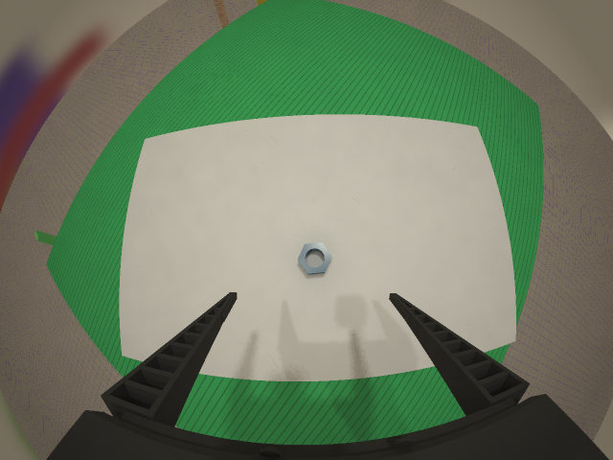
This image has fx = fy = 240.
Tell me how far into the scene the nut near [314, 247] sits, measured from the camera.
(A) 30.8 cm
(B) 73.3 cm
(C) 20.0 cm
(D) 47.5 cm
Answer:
(A)
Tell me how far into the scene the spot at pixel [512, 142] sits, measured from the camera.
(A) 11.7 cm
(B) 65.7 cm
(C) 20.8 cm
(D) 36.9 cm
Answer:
(D)
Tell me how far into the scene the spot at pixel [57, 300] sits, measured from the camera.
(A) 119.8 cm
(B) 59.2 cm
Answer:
(A)
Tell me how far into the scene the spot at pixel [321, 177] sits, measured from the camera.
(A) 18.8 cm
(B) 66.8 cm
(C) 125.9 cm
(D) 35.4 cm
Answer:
(D)
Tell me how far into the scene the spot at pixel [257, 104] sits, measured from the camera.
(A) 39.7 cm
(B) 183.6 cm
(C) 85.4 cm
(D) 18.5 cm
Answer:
(A)
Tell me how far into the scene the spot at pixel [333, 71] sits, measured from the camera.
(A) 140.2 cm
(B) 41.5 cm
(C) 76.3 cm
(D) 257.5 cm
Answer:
(B)
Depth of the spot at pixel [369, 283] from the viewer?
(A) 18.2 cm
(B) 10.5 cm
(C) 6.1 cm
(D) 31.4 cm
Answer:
(D)
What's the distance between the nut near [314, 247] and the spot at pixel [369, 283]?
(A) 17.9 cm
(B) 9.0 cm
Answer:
(B)
